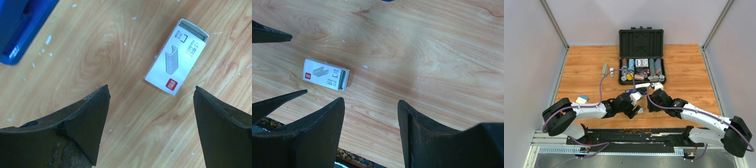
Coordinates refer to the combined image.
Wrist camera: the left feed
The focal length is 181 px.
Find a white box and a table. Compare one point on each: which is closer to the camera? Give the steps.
White box: at (177, 57), depth ≈ 15.3 cm
Table: at (232, 84), depth ≈ 17.6 cm
Compare the depths: 15.3 < 17.6
Answer: white box
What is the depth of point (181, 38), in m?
0.15
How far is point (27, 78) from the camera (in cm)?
16.1
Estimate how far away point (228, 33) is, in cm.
17.3
